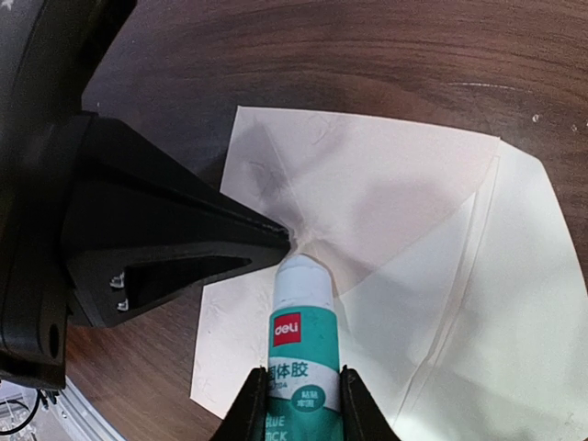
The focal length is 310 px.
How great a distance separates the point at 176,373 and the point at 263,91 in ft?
0.53

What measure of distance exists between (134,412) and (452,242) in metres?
0.25

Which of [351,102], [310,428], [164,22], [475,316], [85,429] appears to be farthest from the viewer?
[85,429]

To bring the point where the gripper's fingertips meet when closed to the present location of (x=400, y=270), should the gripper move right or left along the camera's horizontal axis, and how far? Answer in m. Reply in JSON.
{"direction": "right", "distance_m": 0.034}

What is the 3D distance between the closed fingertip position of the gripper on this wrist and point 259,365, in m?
0.05

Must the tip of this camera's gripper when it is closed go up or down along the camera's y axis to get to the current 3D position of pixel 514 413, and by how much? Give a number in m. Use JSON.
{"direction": "down", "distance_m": 0.020}

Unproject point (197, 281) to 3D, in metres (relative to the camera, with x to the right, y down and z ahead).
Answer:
(-0.038, 0.024, 0.111)

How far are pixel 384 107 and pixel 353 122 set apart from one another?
1.3 centimetres

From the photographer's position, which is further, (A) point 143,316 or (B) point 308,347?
(A) point 143,316

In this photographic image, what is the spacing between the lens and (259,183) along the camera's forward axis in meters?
0.13

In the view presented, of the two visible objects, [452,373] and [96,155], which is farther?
[452,373]

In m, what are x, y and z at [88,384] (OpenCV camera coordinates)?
(-0.203, 0.161, 0.225)

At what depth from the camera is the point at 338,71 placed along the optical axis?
0.12m

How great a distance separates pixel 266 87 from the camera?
0.434 ft

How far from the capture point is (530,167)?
0.278ft

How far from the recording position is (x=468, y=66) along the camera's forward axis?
94 millimetres

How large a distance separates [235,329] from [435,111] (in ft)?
0.41

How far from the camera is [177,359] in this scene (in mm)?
159

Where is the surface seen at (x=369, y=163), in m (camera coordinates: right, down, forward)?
(0.026, -0.020, 0.111)

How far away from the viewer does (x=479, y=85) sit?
9.2cm

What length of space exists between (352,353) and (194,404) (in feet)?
0.36

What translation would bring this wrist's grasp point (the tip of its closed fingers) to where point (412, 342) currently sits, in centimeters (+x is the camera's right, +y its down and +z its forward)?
(4.0, -1.0, 1.0)

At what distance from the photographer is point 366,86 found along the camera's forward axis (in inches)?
4.40

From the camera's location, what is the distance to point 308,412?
2.83 inches

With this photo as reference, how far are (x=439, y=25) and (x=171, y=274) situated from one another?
5.58 inches

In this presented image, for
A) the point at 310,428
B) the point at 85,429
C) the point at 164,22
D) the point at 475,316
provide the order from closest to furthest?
1. the point at 310,428
2. the point at 475,316
3. the point at 164,22
4. the point at 85,429
